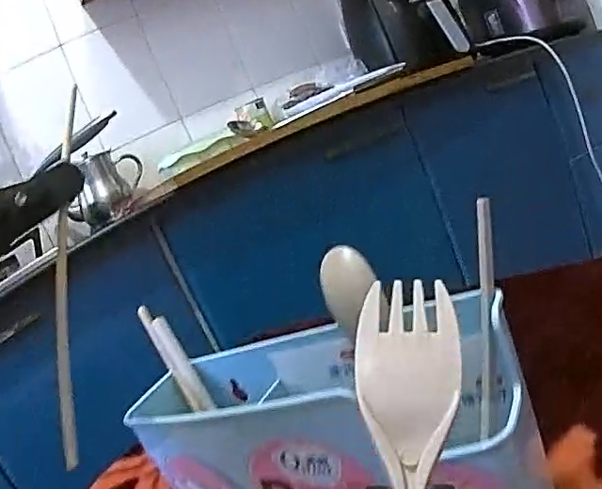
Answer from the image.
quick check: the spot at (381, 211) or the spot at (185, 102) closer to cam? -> The spot at (381, 211), it seems.
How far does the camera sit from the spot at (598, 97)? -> 1.24 meters, roughly.
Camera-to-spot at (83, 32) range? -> 1.25 meters from the camera.
